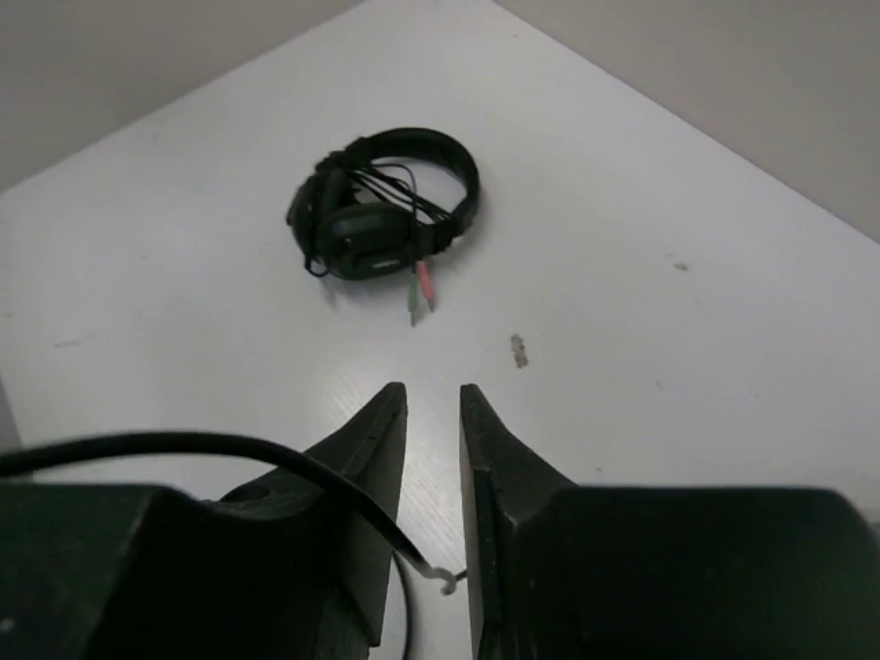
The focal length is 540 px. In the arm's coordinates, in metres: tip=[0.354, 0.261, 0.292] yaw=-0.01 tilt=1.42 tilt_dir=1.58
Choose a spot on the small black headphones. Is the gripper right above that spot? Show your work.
Small black headphones: pixel (362, 241)
Going straight down, the gripper lands at: (484, 553)
Error right in the image ~ -0.093 m
Error up in the image ~ 0.234 m
Image right, in the arm's axes = (cos(yaw), sin(yaw)) = (cos(-0.01), sin(-0.01)) = (1.000, -0.010)
Image up, in the arm's axes = (-sin(yaw), cos(yaw)) = (0.010, 1.000)
Move = error right * image right + error up * image up = -0.093 * (1.000, -0.010) + 0.234 * (0.010, 1.000) = (-0.091, 0.235) m
New position = tip + move = (0.354, 0.261) + (-0.091, 0.235) = (0.263, 0.496) m
Distance to move = sqrt((-0.091)**2 + 0.235**2) = 0.252 m
Lined up (within 0.02 m)? 0.252 >= 0.02, so no
